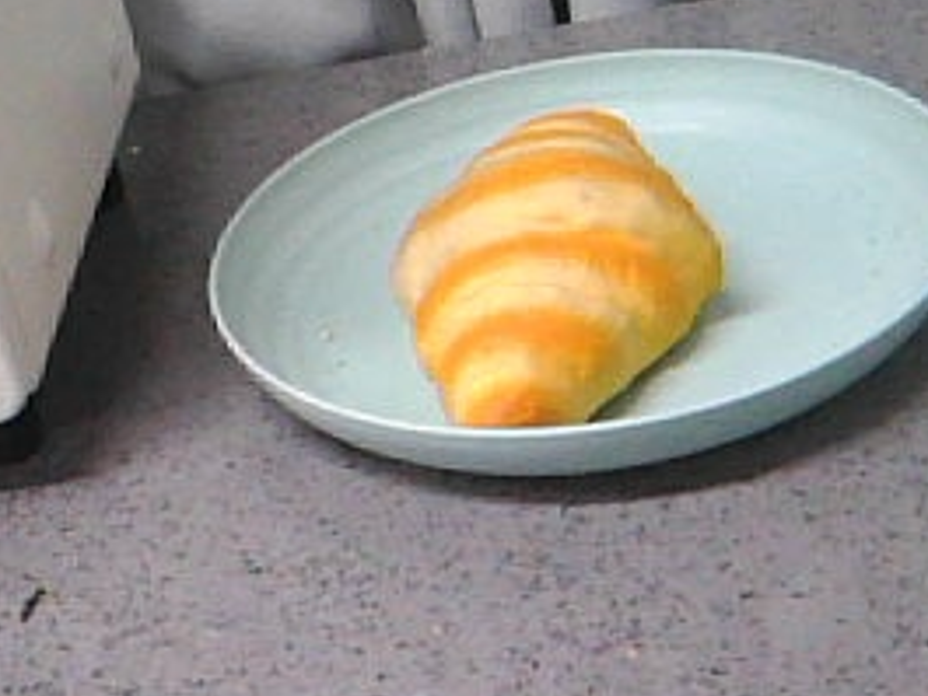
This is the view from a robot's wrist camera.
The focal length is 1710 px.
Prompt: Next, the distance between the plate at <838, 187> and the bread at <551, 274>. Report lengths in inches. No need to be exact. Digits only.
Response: 4

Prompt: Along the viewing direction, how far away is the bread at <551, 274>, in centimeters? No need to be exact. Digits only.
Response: 41

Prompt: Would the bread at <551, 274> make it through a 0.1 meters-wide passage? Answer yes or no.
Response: yes

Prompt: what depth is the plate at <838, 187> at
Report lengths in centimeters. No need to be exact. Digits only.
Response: 47

